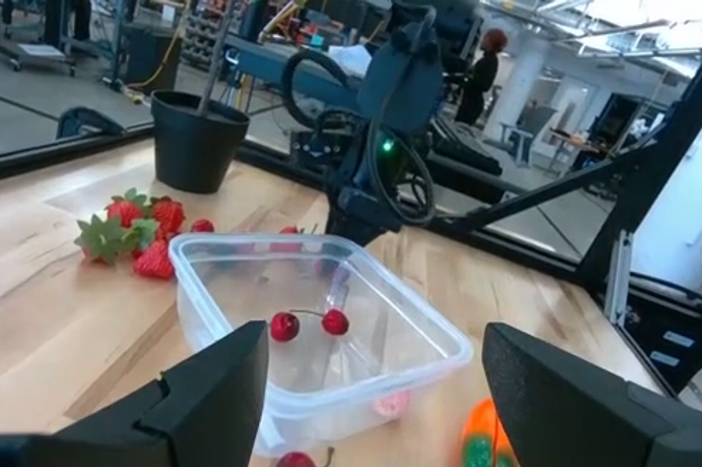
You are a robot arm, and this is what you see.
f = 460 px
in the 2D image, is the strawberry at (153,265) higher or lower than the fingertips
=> Higher
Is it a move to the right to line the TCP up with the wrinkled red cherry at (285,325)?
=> No
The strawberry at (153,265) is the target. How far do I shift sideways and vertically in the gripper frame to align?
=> Left 16.0cm, down 7.7cm
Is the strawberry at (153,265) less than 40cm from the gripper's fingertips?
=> Yes
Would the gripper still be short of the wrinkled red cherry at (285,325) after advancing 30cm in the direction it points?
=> No
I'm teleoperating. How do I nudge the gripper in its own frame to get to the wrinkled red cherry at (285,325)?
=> Left 4.9cm, down 11.1cm, forward 21.7cm
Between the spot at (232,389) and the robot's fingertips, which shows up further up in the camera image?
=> The robot's fingertips
